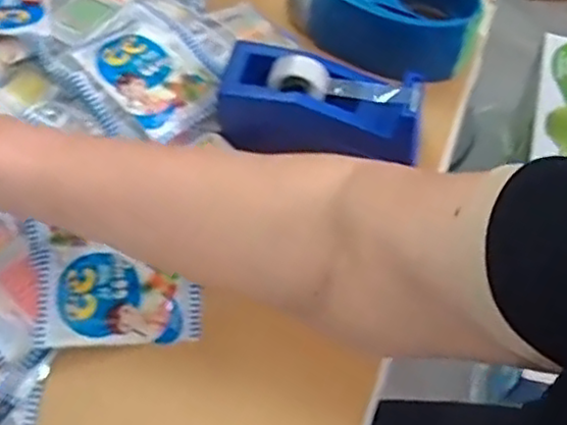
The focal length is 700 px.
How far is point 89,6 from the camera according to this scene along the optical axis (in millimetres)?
565

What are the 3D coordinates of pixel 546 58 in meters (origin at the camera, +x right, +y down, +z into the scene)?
(0.442, -0.262, 1.157)

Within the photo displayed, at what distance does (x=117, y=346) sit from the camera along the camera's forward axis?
0.461 m

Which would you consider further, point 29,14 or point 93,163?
point 29,14

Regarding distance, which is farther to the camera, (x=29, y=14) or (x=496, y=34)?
(x=496, y=34)

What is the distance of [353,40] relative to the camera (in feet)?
1.921

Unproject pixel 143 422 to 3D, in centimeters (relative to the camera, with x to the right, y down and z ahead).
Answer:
(-9.0, 13.3, 46.1)

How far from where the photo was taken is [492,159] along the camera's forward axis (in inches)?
52.50

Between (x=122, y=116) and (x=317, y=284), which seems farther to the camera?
(x=122, y=116)

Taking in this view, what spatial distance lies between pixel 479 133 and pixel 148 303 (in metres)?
1.000

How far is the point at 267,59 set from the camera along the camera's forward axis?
0.519 meters

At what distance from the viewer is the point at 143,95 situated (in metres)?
0.502

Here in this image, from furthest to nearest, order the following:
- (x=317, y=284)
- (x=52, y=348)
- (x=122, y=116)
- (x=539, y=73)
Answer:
(x=539, y=73), (x=122, y=116), (x=52, y=348), (x=317, y=284)

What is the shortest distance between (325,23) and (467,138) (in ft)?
2.670

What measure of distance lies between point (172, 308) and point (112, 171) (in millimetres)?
128

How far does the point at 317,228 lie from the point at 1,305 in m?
0.218

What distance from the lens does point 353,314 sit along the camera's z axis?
1.228ft

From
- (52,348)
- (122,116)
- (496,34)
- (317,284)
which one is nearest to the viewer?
(317,284)

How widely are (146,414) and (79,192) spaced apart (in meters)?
0.160

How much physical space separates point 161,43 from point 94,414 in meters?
0.273

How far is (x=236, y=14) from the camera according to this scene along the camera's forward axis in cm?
59.7

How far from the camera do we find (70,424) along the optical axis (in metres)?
0.450

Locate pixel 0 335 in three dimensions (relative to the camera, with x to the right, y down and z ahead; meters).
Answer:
(-0.175, 0.075, 0.441)
